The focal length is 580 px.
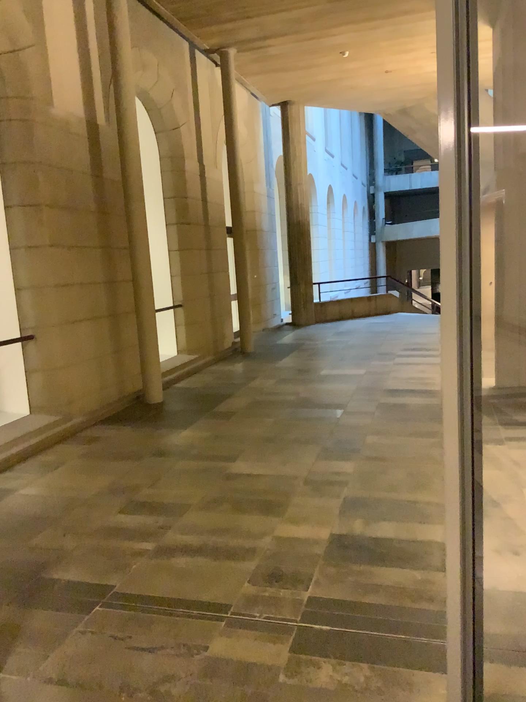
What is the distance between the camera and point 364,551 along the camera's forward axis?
293 cm

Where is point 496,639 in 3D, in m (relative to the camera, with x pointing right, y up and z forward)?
(0.91, -1.15, 2.27)

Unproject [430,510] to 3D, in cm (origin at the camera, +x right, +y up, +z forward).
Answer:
(96, -95, 332)

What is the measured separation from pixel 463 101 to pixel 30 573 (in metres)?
2.84

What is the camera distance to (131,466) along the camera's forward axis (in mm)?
4395

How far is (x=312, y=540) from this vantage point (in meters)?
3.09

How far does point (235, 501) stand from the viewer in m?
3.65

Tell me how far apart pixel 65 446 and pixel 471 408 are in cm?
408

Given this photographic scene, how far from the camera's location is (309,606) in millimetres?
2508

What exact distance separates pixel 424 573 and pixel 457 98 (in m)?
2.17

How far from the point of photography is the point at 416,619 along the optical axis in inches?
93.6

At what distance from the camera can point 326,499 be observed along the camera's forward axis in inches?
142

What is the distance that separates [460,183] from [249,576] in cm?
213

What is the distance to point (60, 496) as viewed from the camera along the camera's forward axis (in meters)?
3.90

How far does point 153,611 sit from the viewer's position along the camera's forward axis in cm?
254

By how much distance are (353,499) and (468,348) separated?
7.53 ft

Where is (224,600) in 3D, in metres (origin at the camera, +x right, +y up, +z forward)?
(-0.16, -1.14, 2.59)

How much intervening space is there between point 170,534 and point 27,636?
97 cm
